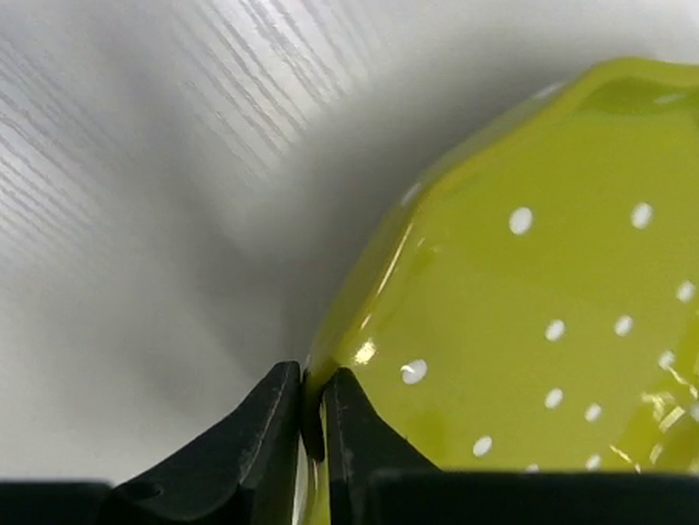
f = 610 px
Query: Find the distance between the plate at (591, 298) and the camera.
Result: 20.2 centimeters
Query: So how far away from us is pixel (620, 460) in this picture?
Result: 24.2 centimeters
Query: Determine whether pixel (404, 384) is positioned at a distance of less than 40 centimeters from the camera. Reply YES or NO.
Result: YES
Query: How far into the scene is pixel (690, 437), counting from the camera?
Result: 23.6 centimeters
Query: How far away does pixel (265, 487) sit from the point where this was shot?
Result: 8.8 centimeters
